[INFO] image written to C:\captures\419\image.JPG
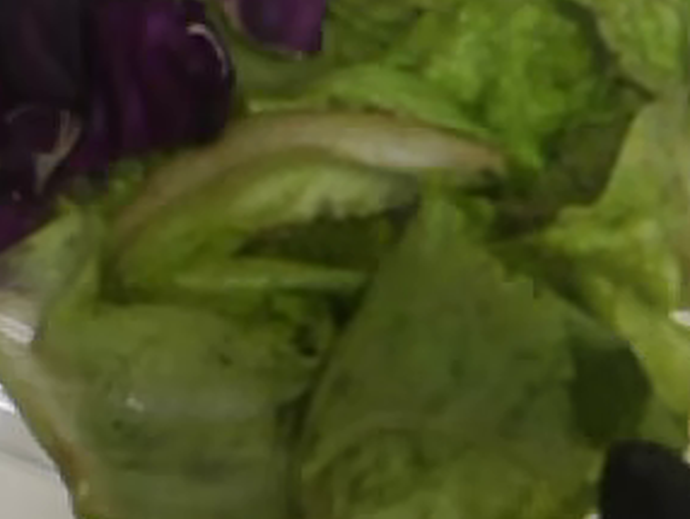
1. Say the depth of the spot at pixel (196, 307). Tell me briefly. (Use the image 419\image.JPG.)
Roughly 15.2cm.
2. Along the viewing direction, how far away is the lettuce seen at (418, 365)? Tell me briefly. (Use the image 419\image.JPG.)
Maybe 14.5cm.
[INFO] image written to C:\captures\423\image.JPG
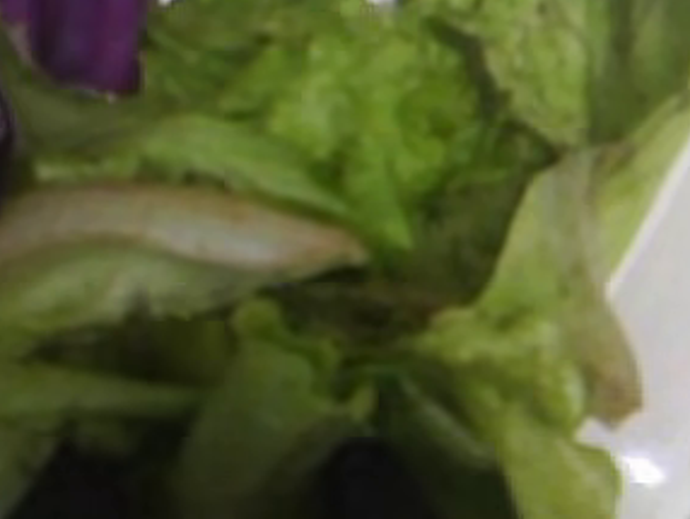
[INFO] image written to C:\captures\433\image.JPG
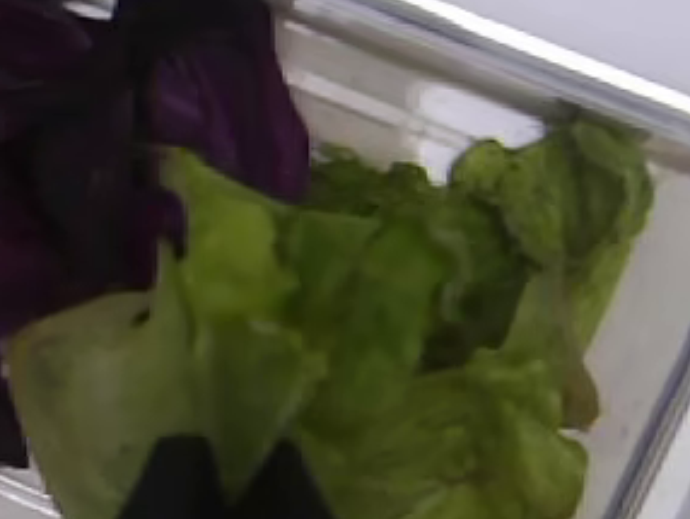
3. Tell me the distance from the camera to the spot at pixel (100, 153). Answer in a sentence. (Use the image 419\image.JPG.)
The spot at pixel (100, 153) sits about 15.5cm away.
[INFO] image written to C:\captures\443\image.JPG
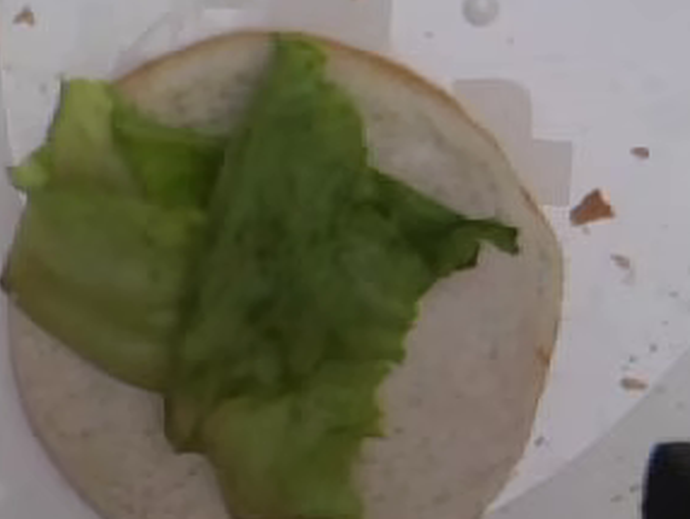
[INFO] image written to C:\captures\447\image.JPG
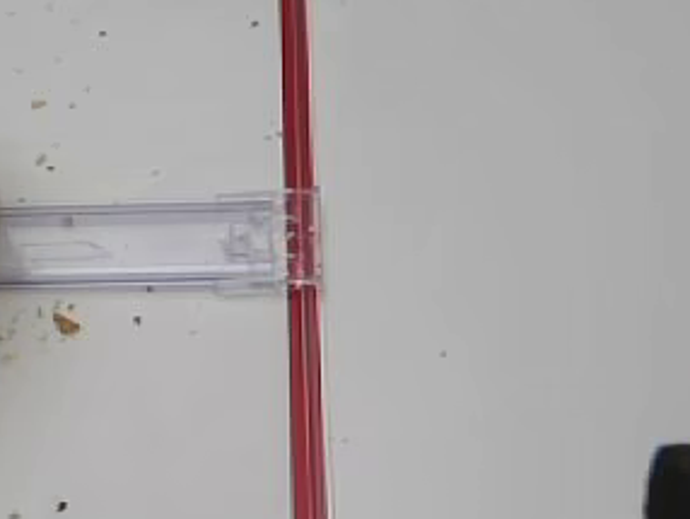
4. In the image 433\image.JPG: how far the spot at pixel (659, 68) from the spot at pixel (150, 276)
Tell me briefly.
Around 10.3cm.
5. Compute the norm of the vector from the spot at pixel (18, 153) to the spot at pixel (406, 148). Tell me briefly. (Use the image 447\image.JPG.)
Roughly 14.4cm.
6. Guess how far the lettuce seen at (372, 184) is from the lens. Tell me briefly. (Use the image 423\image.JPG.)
12.0cm or so.
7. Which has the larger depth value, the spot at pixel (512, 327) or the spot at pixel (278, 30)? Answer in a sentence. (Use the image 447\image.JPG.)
The spot at pixel (278, 30) is further away.
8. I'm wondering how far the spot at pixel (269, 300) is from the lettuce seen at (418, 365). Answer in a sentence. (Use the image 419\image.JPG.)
I'd say 2.1cm.
